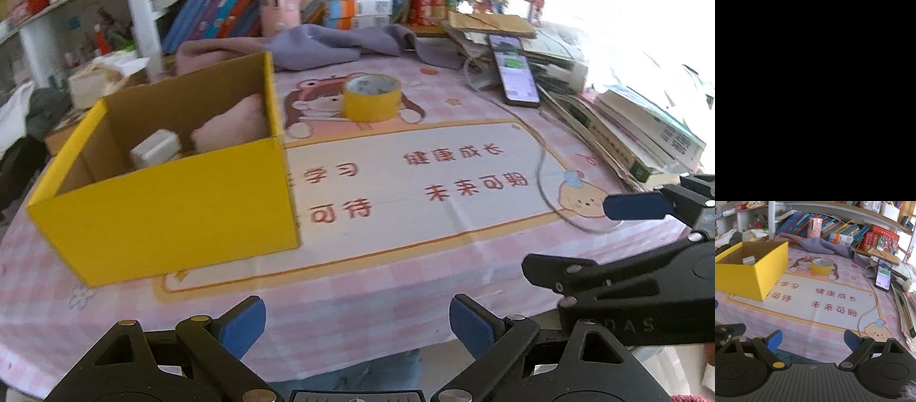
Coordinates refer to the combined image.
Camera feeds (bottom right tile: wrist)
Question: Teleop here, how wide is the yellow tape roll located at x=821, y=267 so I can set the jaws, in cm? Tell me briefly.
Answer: I'd put it at 8.0 cm.

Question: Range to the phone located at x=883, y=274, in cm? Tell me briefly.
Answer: Looks like 43.3 cm.

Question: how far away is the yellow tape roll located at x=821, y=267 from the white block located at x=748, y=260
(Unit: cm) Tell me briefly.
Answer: Roughly 28.8 cm.

